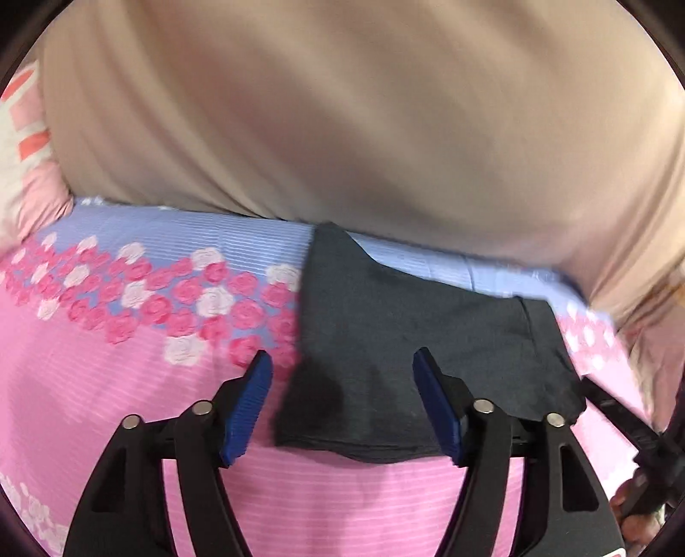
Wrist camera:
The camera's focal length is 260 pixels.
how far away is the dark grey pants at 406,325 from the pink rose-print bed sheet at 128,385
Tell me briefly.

About 236 millimeters, straight-line.

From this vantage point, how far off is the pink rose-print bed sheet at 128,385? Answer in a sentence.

I'd estimate 144 millimeters.

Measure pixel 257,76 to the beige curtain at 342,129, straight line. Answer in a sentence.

They're about 92 millimeters apart.

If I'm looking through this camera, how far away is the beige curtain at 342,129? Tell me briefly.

Roughly 203 millimeters from the viewpoint.

